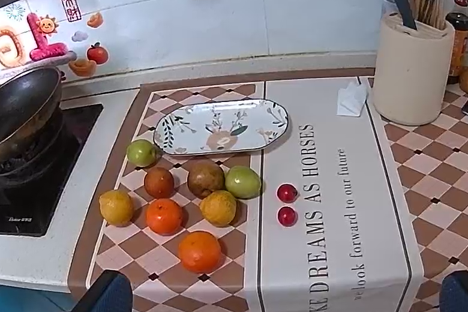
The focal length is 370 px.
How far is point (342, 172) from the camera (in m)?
0.668
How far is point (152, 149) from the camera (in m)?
0.693
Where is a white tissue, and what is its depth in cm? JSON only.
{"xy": [353, 96], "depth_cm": 79.0}
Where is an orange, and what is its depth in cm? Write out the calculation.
Position in the image: (199, 251)
Opposite edges: (199, 231), (199, 273)
Span in pixels = 273 - 231 = 42 px
Real span ≈ 6.3 cm
Depth = focal length × real span / span in pixels = 370 × 6.3 / 42 = 55.5 cm
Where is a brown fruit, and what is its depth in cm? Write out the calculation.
Position in the image: (206, 177)
Opposite edges: (187, 185), (221, 169)
Span in pixels = √((221 - 187)² + (185 - 169)²) = 38 px
Real span ≈ 6.5 cm
Depth = focal length × real span / span in pixels = 370 × 6.5 / 38 = 63.3 cm
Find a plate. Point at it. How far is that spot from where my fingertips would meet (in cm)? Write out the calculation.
Where the fingertips would meet: at (289, 269), depth ≈ 12.9 cm
Plate: at (226, 126), depth ≈ 76.8 cm
Ahead = object depth - fingertip depth = 76.8 - 12.9 = 63.9 cm
Right of the fingertips ≈ -12.6 cm
Down from the fingertips ≈ -12.2 cm
Total distance = √(ahead² + right² + down²) = √(63.9² + (-12.6)² + (-12.2)²) = 66.3 cm
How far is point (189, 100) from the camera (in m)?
0.854
